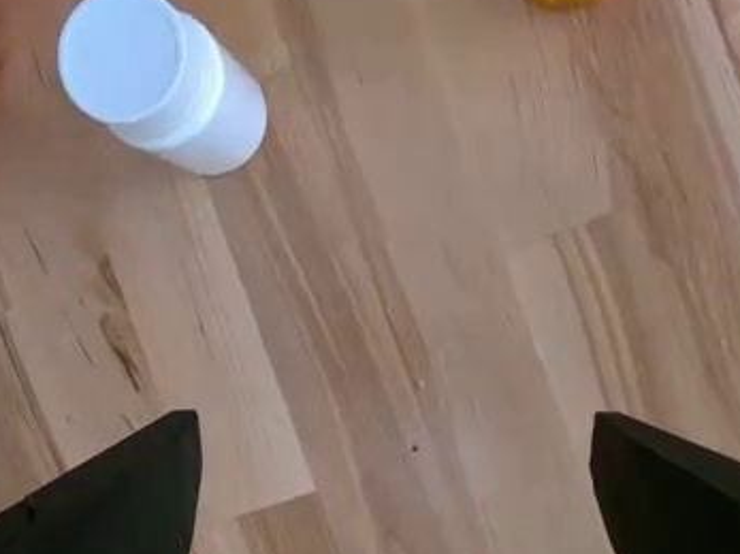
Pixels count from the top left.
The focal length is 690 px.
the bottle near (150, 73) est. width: 36 millimeters.
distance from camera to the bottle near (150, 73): 175 millimeters.
